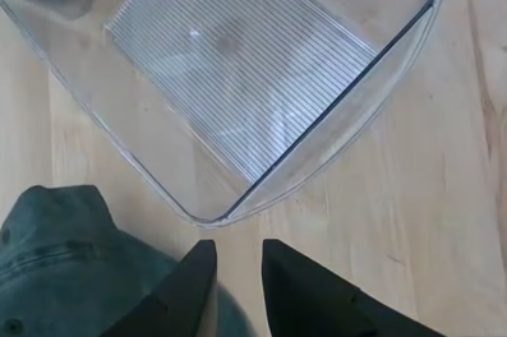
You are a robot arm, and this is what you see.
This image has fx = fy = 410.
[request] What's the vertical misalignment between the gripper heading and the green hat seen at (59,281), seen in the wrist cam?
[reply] 7.8 cm down.
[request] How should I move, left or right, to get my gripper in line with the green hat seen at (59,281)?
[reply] Left.
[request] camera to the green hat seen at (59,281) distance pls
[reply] 23.5 cm.
